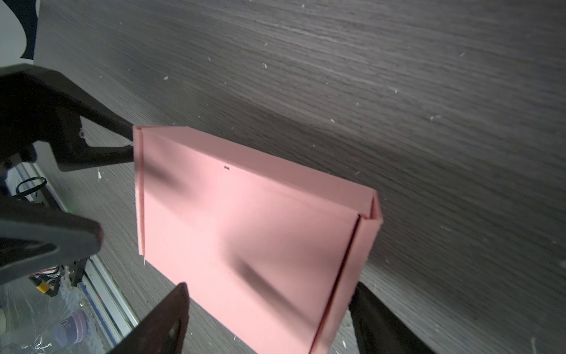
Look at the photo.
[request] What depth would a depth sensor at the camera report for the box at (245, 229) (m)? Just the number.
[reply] 0.104
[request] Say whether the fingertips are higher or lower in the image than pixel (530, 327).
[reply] higher
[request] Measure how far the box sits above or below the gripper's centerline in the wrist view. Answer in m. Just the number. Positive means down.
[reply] -0.018
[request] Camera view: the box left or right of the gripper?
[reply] left
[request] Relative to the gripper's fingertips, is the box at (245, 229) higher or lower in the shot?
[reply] higher
